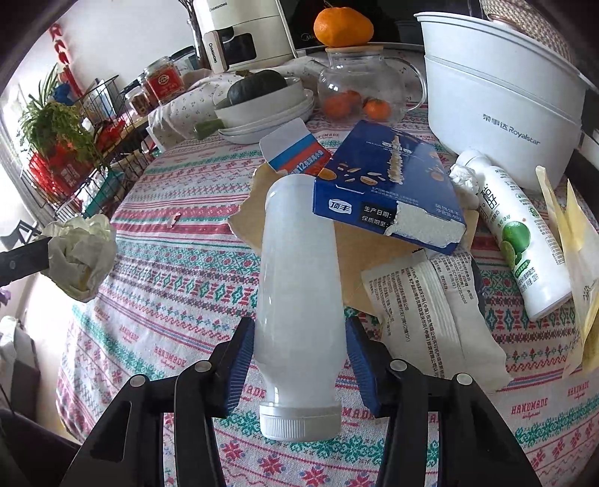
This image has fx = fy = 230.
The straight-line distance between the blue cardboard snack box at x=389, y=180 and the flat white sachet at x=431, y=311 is 0.078 meters.
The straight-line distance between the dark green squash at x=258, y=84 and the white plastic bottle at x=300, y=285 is 0.326 meters.
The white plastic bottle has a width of 0.044 meters.
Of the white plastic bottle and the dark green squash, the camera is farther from the dark green squash.
